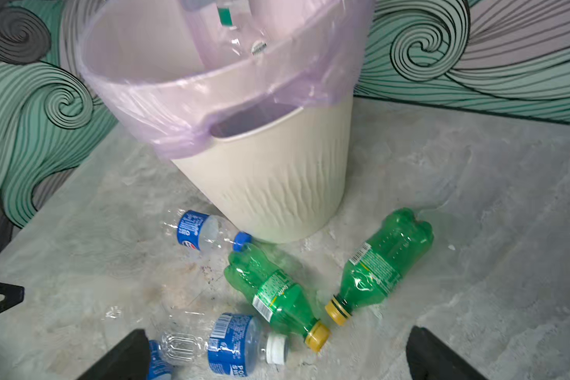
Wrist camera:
**Question:** gripper to the yellow cap near column 319, row 334: go left or go right?
**Answer:** right

**Question:** Say whether the green bottle near column 394, row 248 is left of the gripper. (yes/no)
**Answer:** no

**Question:** Report the distance the green bottle near column 394, row 248 lies ahead of the fingertips along the gripper's heading.
**Answer:** approx. 191 mm

**Question:** How far ahead of the fingertips is the yellow cap near column 319, row 334, measured along the gripper's pointing direction?
**Answer:** approx. 140 mm

